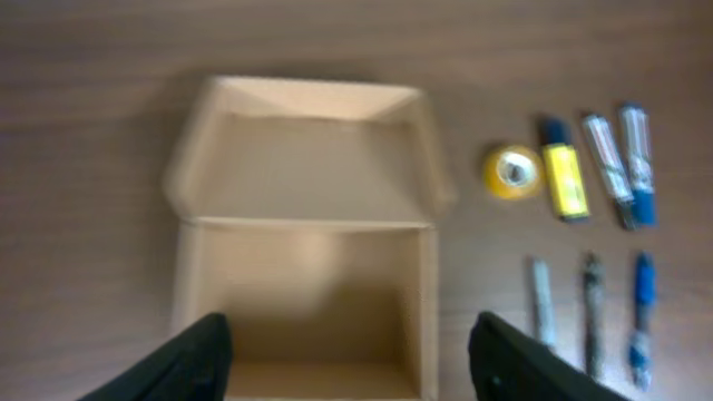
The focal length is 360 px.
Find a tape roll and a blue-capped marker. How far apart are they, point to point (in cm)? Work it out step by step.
Tape roll: at (514, 165), depth: about 39.4 cm
Blue-capped marker: at (635, 118), depth: about 41.3 cm
Offset in the image plane: about 16.0 cm
Depth offset = 41.3 - 39.4 = 1.9 cm
Distance = sqrt(offset in the image plane^2 + depth offset^2) = sqrt(16.0^2 + 1.9^2) = 16.1 cm
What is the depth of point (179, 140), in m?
0.390
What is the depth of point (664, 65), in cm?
44.1
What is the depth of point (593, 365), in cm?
38.3
